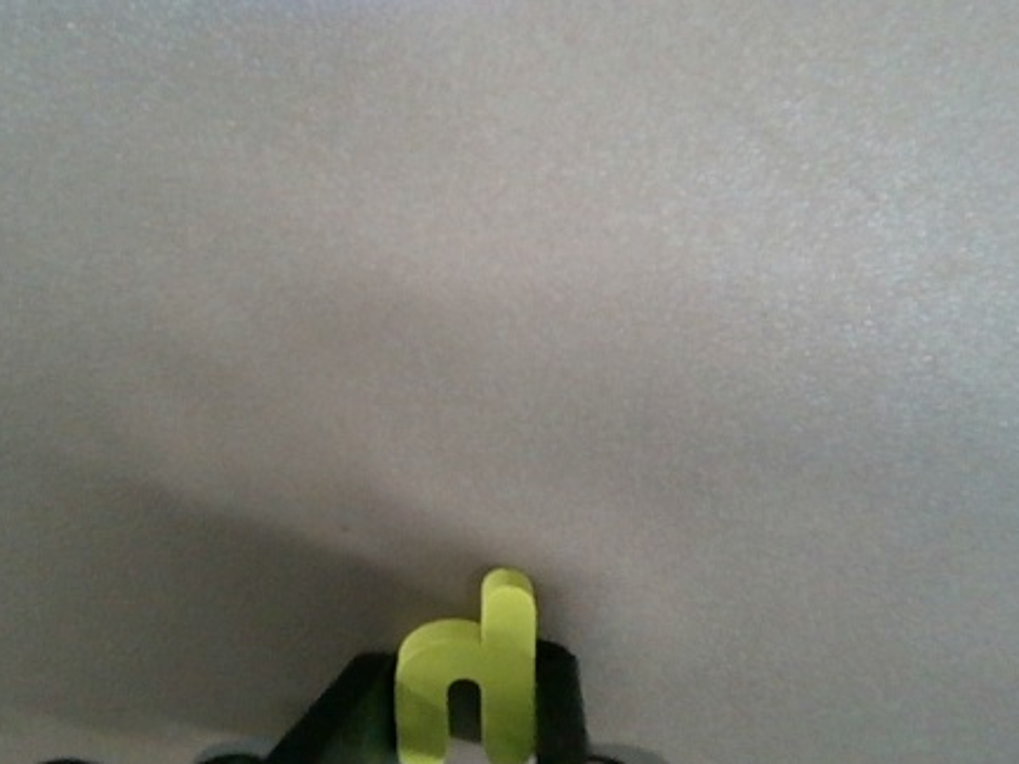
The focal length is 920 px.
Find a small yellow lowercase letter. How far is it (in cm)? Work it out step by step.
Pixel: (470, 670)
Endpoints: (395, 670), (534, 670)
Size in the image = 534 - 395 = 139 px
Real size ≈ 2.2 cm
Depth = focal length * real size / size in the image = 920 * 2.2 / 139 = 14.6 cm
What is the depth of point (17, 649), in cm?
14.9
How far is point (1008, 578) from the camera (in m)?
0.158
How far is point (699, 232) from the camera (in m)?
0.139
